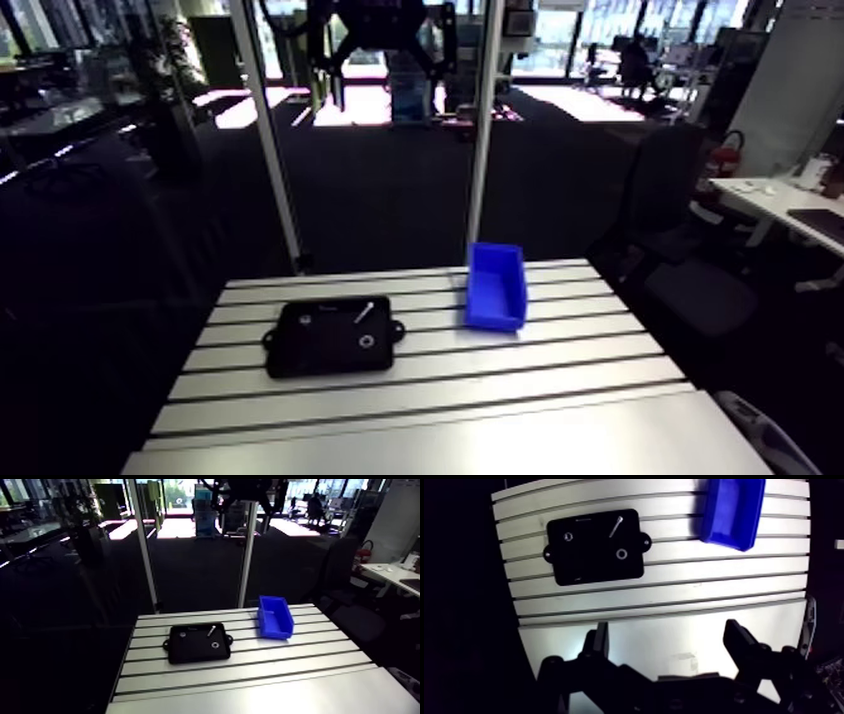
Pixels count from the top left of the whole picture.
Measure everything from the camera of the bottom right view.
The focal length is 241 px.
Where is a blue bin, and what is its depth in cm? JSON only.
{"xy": [733, 510], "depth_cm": 47.6}
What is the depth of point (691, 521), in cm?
49.0
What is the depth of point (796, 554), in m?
0.51
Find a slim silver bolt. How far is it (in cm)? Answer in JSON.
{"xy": [615, 528], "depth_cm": 49.0}
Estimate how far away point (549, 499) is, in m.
0.48
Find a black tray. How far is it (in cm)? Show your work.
Pixel: (588, 566)
Opposite edges: (543, 552), (651, 541)
Apparent size = √((651 − 543)² + (552 − 541)²) = 109 px
Actual size ≈ 24.2 cm
Distance from the camera = focal length × actual size / apparent size = 241 × 24.2 / 109 = 53.5 cm
